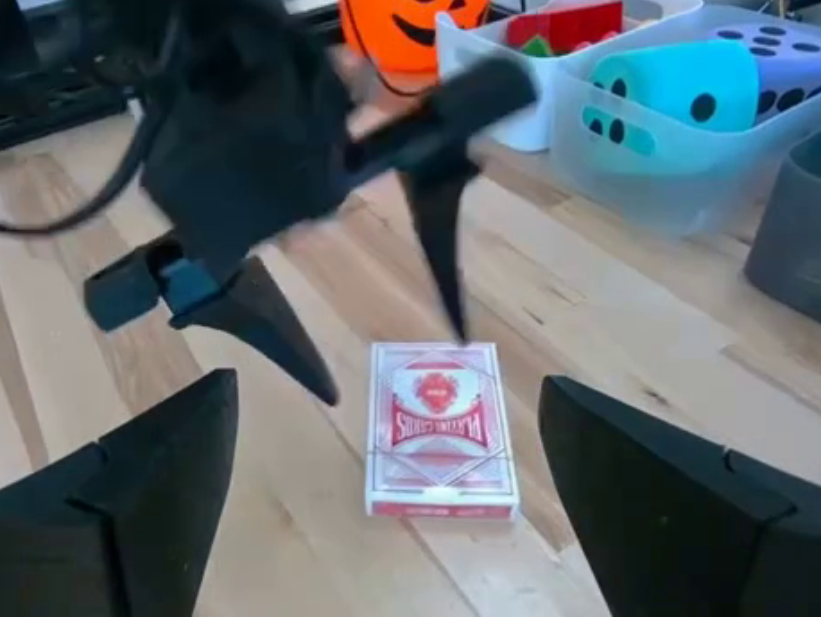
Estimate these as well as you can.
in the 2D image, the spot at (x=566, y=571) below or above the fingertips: Below
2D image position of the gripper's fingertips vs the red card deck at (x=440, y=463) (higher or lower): Higher
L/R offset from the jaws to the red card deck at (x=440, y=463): Right 0.037 metres
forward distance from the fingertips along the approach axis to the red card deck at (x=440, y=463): 0.128 metres
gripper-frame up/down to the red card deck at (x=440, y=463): Down 0.111 metres
